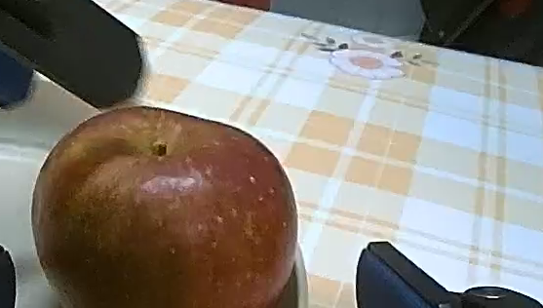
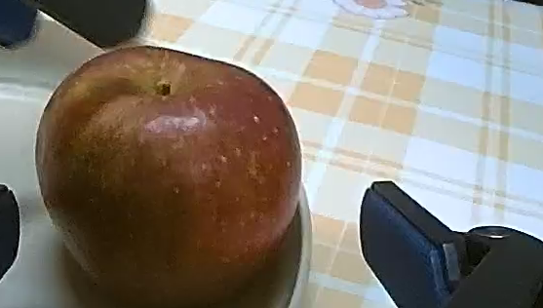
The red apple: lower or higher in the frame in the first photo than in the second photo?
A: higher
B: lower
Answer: B
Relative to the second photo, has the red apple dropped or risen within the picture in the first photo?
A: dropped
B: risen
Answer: A
